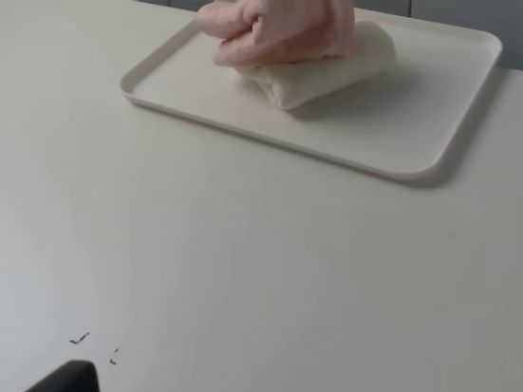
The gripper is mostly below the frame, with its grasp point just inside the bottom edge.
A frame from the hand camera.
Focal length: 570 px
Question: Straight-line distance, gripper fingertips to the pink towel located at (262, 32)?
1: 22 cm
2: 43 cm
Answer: 2

